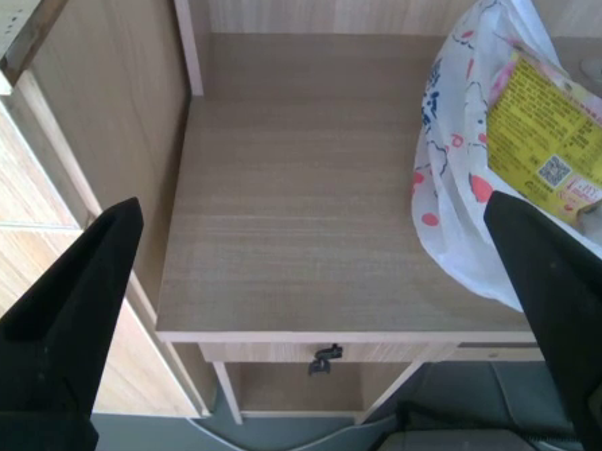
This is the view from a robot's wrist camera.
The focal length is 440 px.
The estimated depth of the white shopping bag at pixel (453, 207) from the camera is 44.6 cm.
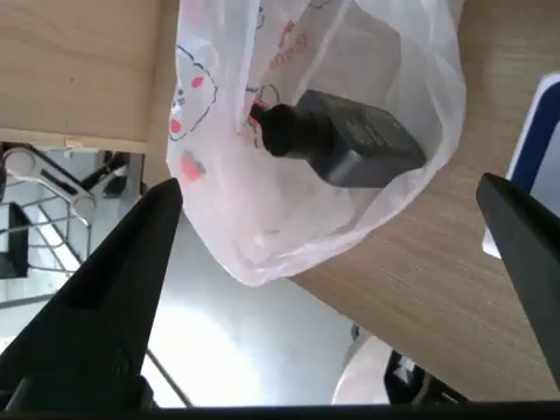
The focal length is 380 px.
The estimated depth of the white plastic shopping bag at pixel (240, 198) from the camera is 36.7 cm.
